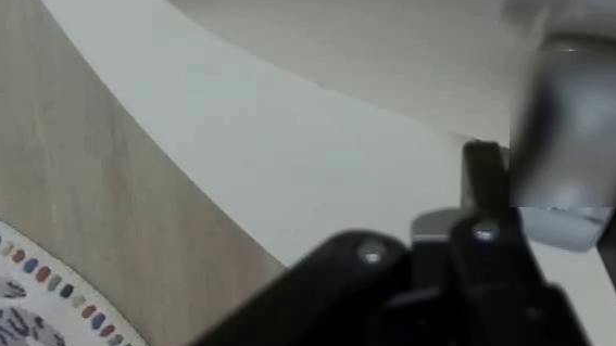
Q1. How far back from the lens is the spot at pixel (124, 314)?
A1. The spot at pixel (124, 314) has a depth from the camera of 1.62 metres.

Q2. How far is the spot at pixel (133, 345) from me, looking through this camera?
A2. The camera sees the spot at pixel (133, 345) at a depth of 1.65 metres.

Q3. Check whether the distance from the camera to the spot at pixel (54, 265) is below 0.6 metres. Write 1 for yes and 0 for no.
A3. 0

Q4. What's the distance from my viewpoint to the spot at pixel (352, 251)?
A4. Relative to the camera, the spot at pixel (352, 251) sits at a depth of 0.12 metres.

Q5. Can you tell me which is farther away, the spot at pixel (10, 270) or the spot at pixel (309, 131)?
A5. Comparing the spot at pixel (10, 270) with the spot at pixel (309, 131), the object at greater depth is the spot at pixel (10, 270).

